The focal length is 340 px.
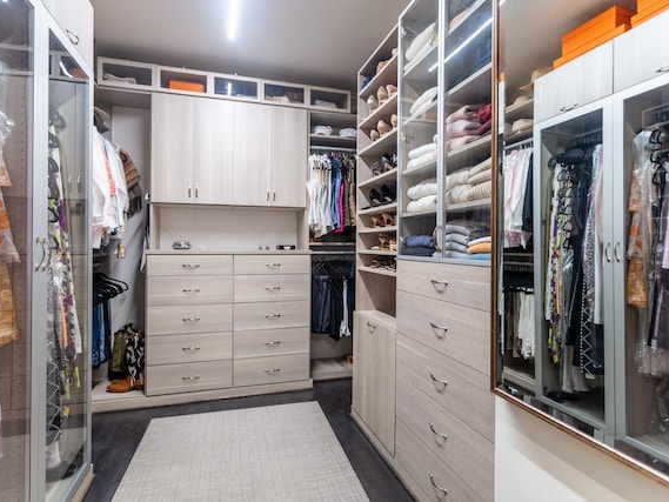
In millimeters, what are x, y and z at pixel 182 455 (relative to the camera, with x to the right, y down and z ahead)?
(-855, 1149, 1873)

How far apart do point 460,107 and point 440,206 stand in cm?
45

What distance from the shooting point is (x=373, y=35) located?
99.8 inches

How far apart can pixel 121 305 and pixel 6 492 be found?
191 cm

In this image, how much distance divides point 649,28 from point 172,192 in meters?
2.75

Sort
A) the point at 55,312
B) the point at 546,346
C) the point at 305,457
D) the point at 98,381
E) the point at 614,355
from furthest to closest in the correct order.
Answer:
the point at 98,381 > the point at 305,457 > the point at 55,312 > the point at 546,346 > the point at 614,355

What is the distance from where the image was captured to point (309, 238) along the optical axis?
122 inches

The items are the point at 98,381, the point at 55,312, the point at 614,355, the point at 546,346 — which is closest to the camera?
the point at 614,355

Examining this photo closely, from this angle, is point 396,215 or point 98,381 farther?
point 98,381

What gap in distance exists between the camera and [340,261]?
3307 millimetres

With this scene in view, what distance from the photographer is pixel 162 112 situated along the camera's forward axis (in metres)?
2.63

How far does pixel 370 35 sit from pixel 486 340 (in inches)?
92.3

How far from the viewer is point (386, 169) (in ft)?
7.57

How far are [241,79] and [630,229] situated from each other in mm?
2855

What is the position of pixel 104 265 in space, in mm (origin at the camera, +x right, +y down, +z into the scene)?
(-1951, 119, 2793)

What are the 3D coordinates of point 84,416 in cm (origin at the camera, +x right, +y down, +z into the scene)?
(-126, 83, 166)

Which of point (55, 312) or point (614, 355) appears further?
point (55, 312)

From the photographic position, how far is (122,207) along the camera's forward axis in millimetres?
2427

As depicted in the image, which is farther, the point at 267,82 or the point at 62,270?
the point at 267,82

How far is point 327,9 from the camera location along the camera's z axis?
7.30 ft

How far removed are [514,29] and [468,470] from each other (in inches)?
60.1

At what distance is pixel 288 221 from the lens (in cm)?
330

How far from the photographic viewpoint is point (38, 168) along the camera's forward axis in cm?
116
